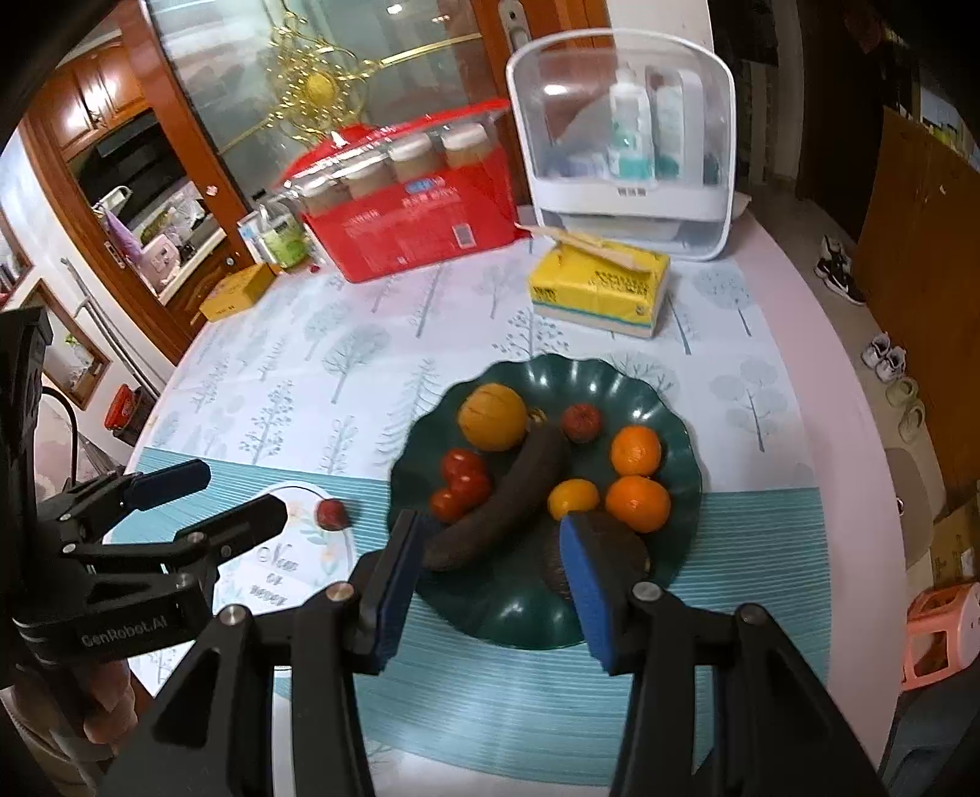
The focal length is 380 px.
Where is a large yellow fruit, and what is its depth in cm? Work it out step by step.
Position in the image: (491, 419)
Edges: (470, 394), (518, 442)
Size in pixels = √((518 − 470)² + (442 − 394)²) = 68 px
Actual size ≈ 5.2 cm
Distance = focal length × actual size / size in pixels = 380 × 5.2 / 68 = 29.1 cm
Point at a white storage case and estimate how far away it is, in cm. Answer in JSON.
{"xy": [689, 219], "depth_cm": 33.9}
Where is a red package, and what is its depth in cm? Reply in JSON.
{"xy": [392, 200], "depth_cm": 40.7}
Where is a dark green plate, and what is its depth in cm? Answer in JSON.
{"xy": [498, 599], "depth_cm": 24.1}
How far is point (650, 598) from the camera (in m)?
0.074
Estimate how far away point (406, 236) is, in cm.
46.0
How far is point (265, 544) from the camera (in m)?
0.317
